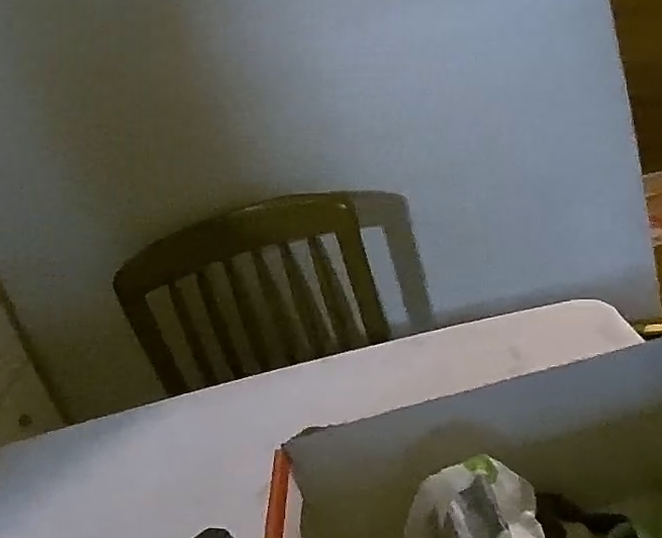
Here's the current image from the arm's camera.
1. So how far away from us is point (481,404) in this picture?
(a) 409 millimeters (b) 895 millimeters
(a) 409 millimeters
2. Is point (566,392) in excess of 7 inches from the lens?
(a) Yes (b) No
(a) Yes
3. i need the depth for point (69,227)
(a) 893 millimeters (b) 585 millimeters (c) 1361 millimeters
(c) 1361 millimeters
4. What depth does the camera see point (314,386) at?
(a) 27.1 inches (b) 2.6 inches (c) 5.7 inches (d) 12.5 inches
(a) 27.1 inches
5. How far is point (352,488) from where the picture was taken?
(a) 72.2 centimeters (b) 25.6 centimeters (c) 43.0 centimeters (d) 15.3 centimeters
(c) 43.0 centimeters
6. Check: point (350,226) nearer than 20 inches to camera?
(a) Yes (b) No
(b) No
